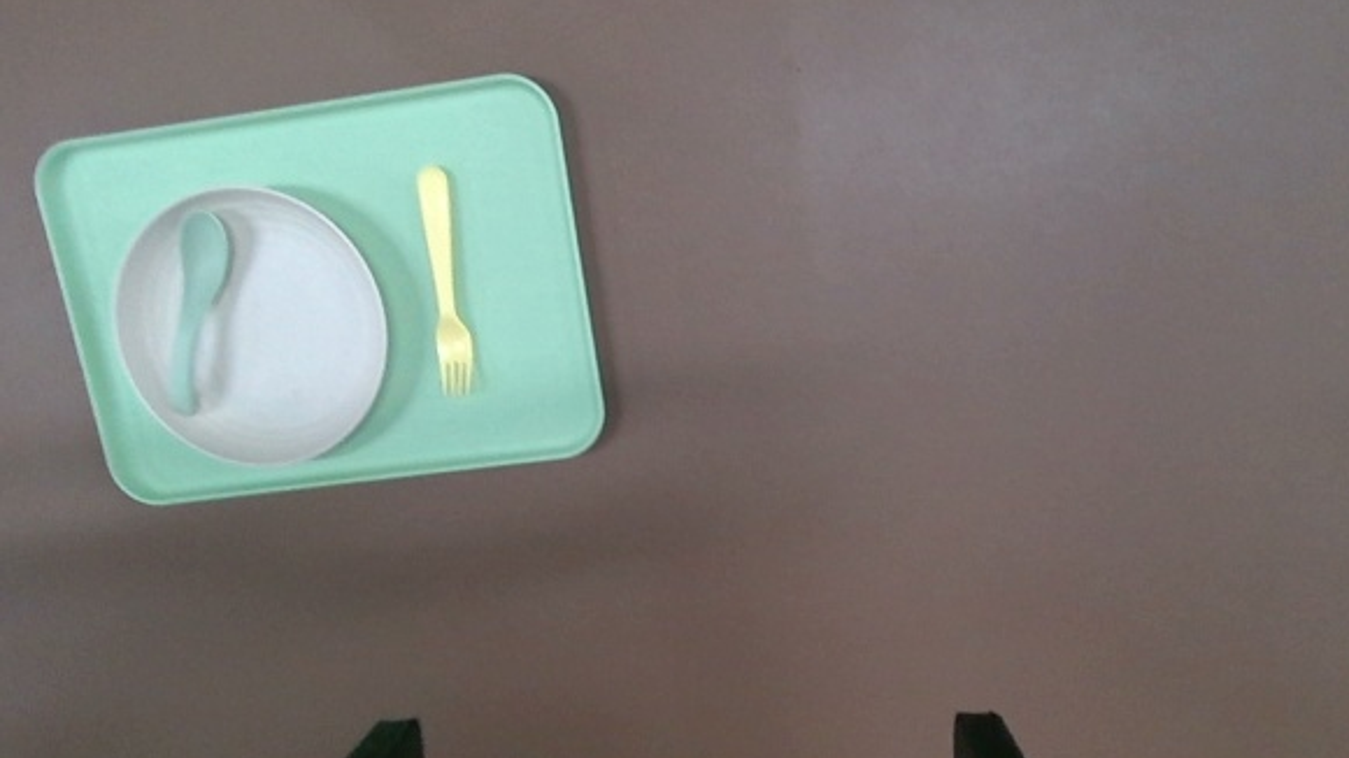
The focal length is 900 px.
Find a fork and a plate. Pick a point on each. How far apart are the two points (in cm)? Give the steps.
Fork: pixel (443, 305), depth: about 63.6 cm
Plate: pixel (291, 349), depth: about 64.7 cm
Difference in the image plane: about 11.8 cm
Depth difference = 64.7 - 63.6 = 1.1 cm
Straight-line distance = sqrt(difference in the image plane^2 + depth difference^2) = sqrt(11.8^2 + 1.1^2) = 11.9 cm
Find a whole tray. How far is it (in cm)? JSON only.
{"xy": [526, 256], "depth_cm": 62.8}
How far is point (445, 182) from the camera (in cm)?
62.1
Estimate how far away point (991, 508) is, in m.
0.64
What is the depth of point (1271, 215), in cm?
59.6
